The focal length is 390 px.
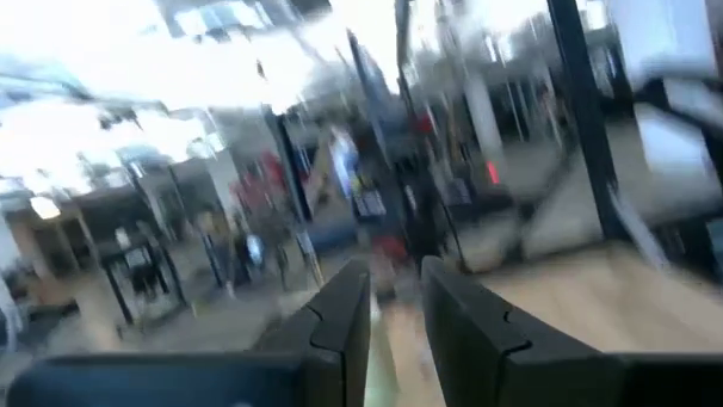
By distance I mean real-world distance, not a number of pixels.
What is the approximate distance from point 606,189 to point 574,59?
241 millimetres

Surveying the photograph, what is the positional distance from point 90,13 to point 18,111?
1188 millimetres

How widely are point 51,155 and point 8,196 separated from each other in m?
0.53

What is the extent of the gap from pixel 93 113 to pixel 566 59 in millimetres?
4048

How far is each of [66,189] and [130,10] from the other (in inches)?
68.46

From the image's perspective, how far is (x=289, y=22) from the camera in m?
3.30

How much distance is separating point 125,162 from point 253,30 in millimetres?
1713

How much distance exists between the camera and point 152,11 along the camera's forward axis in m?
3.21

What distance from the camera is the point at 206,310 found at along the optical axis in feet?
11.47

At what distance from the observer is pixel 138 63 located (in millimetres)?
3403

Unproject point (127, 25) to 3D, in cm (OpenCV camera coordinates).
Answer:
(-197.4, -149.7, 322.3)

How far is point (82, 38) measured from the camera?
3.19 metres

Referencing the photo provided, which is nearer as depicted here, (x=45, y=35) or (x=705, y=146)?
(x=705, y=146)

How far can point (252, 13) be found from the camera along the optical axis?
3.29 m

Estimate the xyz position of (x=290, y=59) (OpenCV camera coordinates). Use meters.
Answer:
(-0.619, -1.257, 3.360)

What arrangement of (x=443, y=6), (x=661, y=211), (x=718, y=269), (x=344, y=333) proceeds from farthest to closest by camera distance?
(x=443, y=6) > (x=661, y=211) > (x=718, y=269) > (x=344, y=333)

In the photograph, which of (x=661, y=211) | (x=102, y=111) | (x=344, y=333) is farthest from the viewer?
(x=102, y=111)

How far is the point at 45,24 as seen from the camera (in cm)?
307.0

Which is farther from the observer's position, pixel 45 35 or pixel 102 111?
pixel 102 111

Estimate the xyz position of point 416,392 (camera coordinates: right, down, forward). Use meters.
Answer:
(0.063, 0.214, 0.436)

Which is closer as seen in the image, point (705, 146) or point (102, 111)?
point (705, 146)

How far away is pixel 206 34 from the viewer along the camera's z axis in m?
3.36

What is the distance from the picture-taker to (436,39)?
9.874 ft
